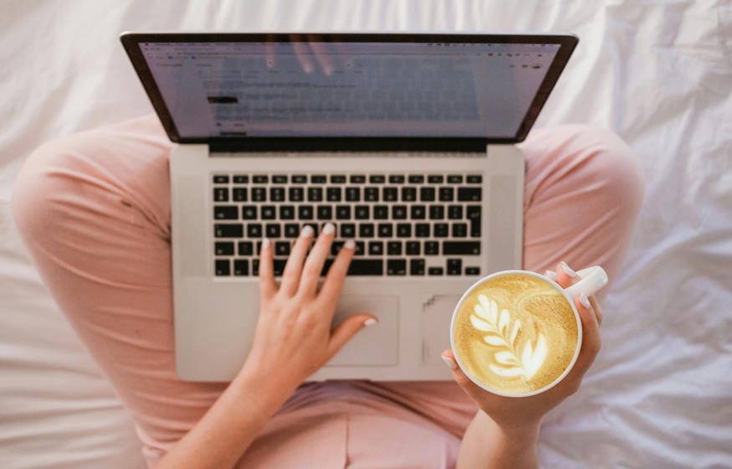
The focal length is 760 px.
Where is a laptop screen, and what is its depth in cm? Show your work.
Location: (347, 85)
Edges: (143, 81), (551, 85)
Span in pixels = √((551 − 143)² + (85 − 81)²) = 408 px
Physical span ≈ 37.2 cm
Distance from the camera = focal length × physical span ÷ span in pixels = 760 × 37.2 ÷ 408 = 69.3 cm
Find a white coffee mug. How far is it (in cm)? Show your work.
Location: (569, 292)
Edges: (460, 366), (606, 274)
Span in pixels = √((606 − 460)² + (366 − 274)²) = 173 px
Physical span ≈ 12.8 cm
Distance from the camera = focal length × physical span ÷ span in pixels = 760 × 12.8 ÷ 173 = 56.2 cm
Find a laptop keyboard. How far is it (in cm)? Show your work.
Location: (357, 215)
Edges: (214, 218), (480, 223)
Span in pixels = √((480 − 214)² + (223 − 218)²) = 266 px
Physical span ≈ 26.4 cm
Distance from the camera = focal length × physical span ÷ span in pixels = 760 × 26.4 ÷ 266 = 75.4 cm
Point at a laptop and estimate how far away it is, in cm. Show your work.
Location: (348, 173)
Edges: (174, 210), (522, 140)
Span in pixels = √((522 − 174)² + (210 − 140)²) = 355 px
Physical span ≈ 35.1 cm
Distance from the camera = focal length × physical span ÷ span in pixels = 760 × 35.1 ÷ 355 = 75.1 cm
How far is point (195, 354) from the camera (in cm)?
76.8
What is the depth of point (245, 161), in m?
0.74
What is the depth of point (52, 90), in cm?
85.7
